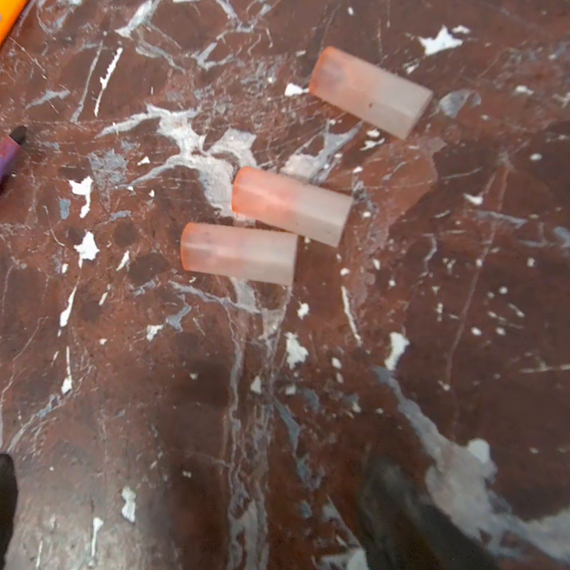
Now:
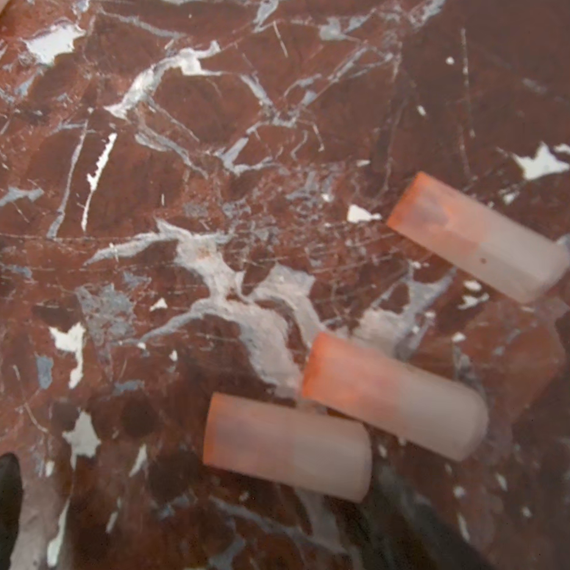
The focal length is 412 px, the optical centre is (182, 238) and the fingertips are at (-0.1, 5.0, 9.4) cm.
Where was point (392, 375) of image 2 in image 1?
[291, 189]
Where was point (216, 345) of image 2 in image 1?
[182, 185]
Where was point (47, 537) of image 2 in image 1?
[61, 309]
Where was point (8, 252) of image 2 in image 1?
[43, 134]
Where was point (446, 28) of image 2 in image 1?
out of view
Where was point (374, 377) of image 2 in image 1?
[277, 191]
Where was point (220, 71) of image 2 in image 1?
out of view
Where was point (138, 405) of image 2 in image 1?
[125, 226]
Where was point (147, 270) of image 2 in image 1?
[137, 139]
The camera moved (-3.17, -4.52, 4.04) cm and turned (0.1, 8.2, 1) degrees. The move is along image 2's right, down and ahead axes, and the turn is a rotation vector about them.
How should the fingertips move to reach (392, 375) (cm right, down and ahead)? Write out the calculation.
Same point in image 1: (291, 189)
Lens distortion: small
Corrected for the turn = (291, 189) rotated by (-0.1, -8.2, -1) degrees = (229, 190)
Shift in y = 190 − 375 = -185 px
Pixels from centre = 190 − 238 = -48 px
Depth = (focal length × move down − pixels from centre × move ahead) / shift = (412 × (-4.52) − (-48) × 4.04) / (-185) = (-1862.24 − (-193.92)) / (-185) = -1668.32 / (-185) = 9.0 cm
Right of the camera ≈ 4.6 cm
Down from the camera ≈ 2.8 cm
From the fingertips = (right, down, depth) − fingertips = (4.6, 2.8, 9.0) − (-0.1, 5.0, 9.4) = (4.7, -2.2, -0.4) cm
Would closing now pinch that exact spot? no
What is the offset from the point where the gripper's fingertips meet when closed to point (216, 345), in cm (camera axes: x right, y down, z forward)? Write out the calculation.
Same point in image 1: (182, 185)
Lens distortion: small
Corrected for the turn = (182, 185) rotated by (-0.1, -8.2, -1) degrees = (122, 186)
Shift in y = 186 − 345 = -159 px
Pixels from centre = 186 − 238 = -52 px
Depth = (focal length × move down − pixels from centre × move ahead) / shift = (412 × (-4.52) − (-52) × 4.04) / (-159) = (-1862.24 − (-210.08)) / (-159) = -1652.16 / (-159) = 10.4 cm
Right of the camera ≈ 0.9 cm
Down from the camera ≈ 2.5 cm
From the fingertips = (right, down, depth) − fingertips = (0.9, 2.5, 10.4) − (-0.1, 5.0, 9.4) = (1.0, -2.5, 1.0) cm
Would closing now pinch that exact spot? no
